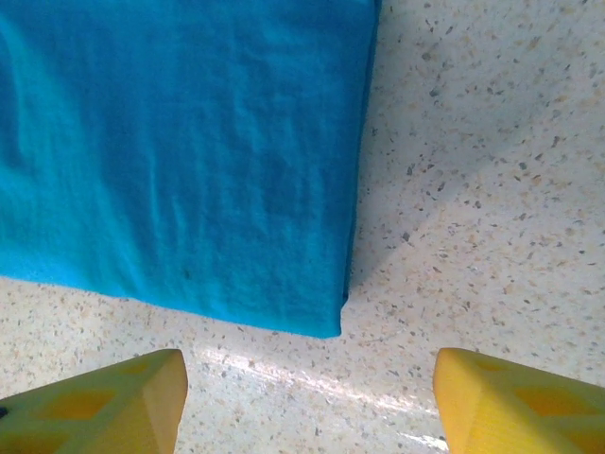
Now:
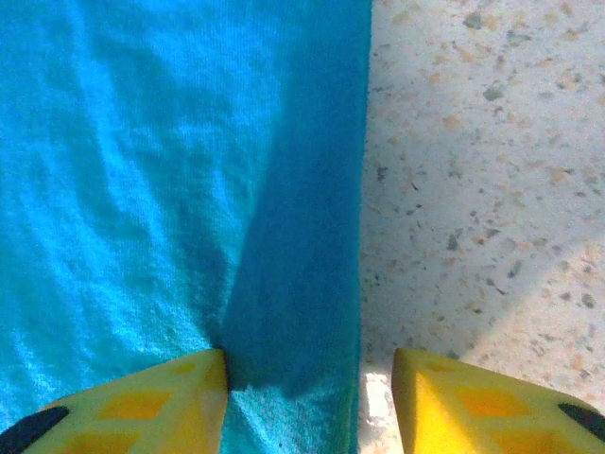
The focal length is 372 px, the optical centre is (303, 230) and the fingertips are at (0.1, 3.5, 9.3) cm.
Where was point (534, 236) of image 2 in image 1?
[452, 169]
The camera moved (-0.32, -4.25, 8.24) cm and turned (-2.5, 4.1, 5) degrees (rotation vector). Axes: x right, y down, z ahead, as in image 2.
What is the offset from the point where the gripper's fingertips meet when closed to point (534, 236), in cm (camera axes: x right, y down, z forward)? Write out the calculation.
Same point in image 1: (452, 169)
Lens distortion: small
Corrected for the turn = (452, 169) rotated by (2.5, -4.1, -5) degrees = (417, 143)
Shift in x = 417 - 534 = -117 px
Pixels from centre = 417 - 303 = 114 px
Depth = (focal length · move right - pixels from centre · move ahead) / shift = (372 · (-0.32) - 114 · 8.24) / (-117) = (-119.04 - 939.36) / (-117) = -1058.4 / (-117) = 9.0 cm
Right of the camera = (x - centre x) · depth / focal length = (534 - 303) · 9.0 / 372 = 5.6 cm
Down from the camera = (y - centre y) · depth / focal length = (236 - 230) · 9.0 / 372 = 0.1 cm
From the fingertips = (right, down, depth) - fingertips = (5.6, 0.1, 9.0) - (0.1, 3.5, 9.3) = (5.5, -3.4, -0.3) cm
Between the fingers? no
